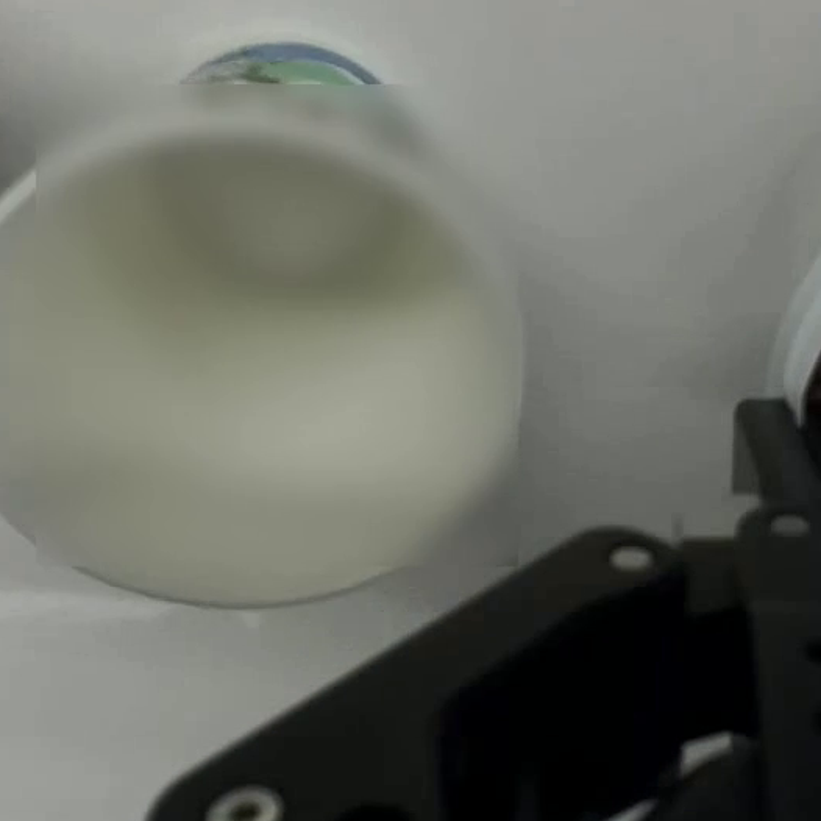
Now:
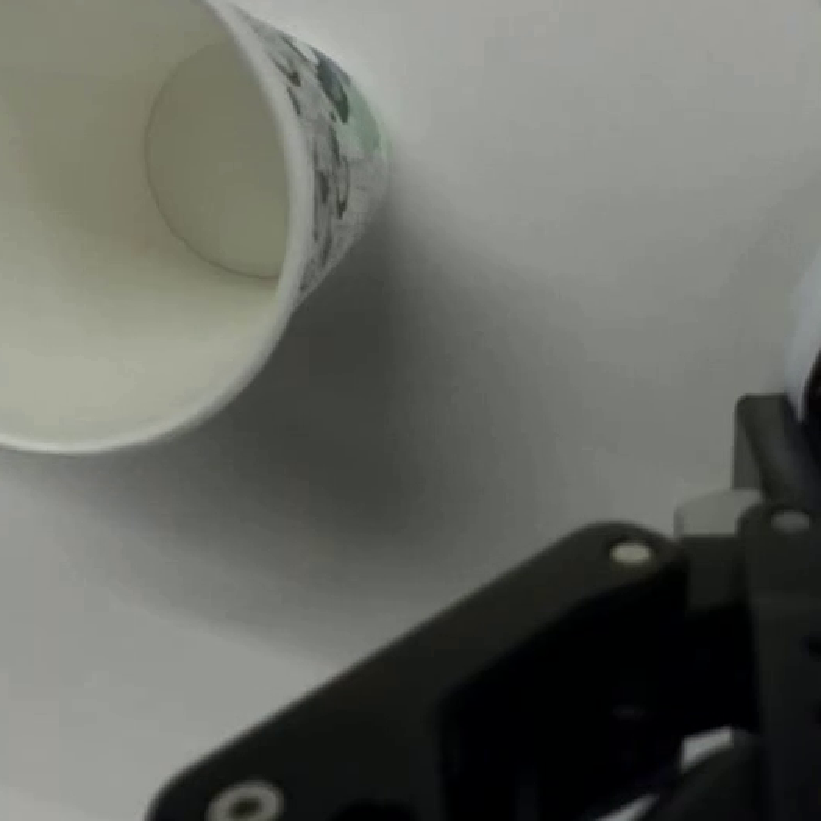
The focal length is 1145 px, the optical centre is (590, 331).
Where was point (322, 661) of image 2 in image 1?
[389, 606]
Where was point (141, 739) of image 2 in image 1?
[220, 699]
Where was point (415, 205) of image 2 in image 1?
[445, 191]
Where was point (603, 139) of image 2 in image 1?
[631, 109]
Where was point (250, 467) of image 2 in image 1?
hidden
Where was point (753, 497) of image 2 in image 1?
on the gripper
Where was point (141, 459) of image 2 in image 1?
hidden
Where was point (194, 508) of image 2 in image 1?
hidden
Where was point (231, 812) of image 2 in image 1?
on the gripper
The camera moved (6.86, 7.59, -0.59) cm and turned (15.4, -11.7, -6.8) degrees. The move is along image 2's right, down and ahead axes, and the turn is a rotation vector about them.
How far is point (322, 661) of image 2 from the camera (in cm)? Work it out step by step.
In image 1: (389, 606)
Lens distortion: small
Without the rotation = (389, 606) rotated by (-15.4, 11.7, 6.8) degrees = (564, 939)
Shift in y = 939 - 661 = 278 px
Pixels from centre = 939 - 331 = 608 px
Depth = (focal length × move down - pixels from centre × move ahead) / shift = (1145 × 7.59 - 608 × (-0.59)) / 278 = (8690.55 - (-358.72)) / 278 = 9049.27 / 278 = 32.6 cm
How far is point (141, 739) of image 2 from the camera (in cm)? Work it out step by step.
In image 1: (220, 699)
Lens distortion: small
Without the rotation = (220, 699) rotated by (-15.4, 11.7, 6.8) degrees = (374, 1011)
Shift in y = 1011 - 739 = 272 px
Pixels from centre = 1011 - 331 = 680 px
Depth = (focal length × move down - pixels from centre × move ahead) / shift = (1145 × 7.59 - 680 × (-0.59)) / 272 = (8690.55 - (-401.2)) / 272 = 9091.75 / 272 = 33.4 cm
